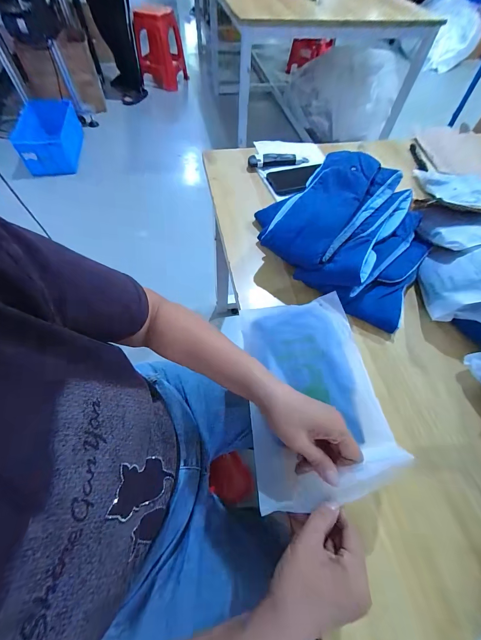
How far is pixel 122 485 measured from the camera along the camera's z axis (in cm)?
22.9

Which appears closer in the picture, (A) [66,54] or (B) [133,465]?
(B) [133,465]

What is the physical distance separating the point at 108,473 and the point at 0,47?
8.779 feet

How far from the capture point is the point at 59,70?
1675 mm

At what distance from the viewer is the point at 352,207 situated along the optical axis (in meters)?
0.433

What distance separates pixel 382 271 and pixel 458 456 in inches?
11.29

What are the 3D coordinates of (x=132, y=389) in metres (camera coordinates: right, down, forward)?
(-0.112, 0.073, 0.270)

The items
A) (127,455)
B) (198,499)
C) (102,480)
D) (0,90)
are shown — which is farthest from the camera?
(0,90)

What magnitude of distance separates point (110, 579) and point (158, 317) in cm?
25.1

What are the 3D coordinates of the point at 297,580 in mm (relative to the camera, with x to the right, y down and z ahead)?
(48, 216, 215)

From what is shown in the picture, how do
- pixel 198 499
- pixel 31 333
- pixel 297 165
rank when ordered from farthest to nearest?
1. pixel 297 165
2. pixel 198 499
3. pixel 31 333

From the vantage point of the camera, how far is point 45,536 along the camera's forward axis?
0.174 m

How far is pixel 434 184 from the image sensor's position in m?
0.623

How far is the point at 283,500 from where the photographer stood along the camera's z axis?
0.280 meters

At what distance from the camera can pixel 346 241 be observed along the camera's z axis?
0.440 meters

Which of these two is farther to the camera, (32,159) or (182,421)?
(32,159)

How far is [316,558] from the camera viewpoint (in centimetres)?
22.4

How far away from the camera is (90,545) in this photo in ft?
0.647

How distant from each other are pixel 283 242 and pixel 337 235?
0.302 ft

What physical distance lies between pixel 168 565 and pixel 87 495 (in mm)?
262

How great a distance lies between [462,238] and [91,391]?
59.8cm

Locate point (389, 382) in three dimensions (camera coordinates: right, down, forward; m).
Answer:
(0.225, 0.095, 0.393)
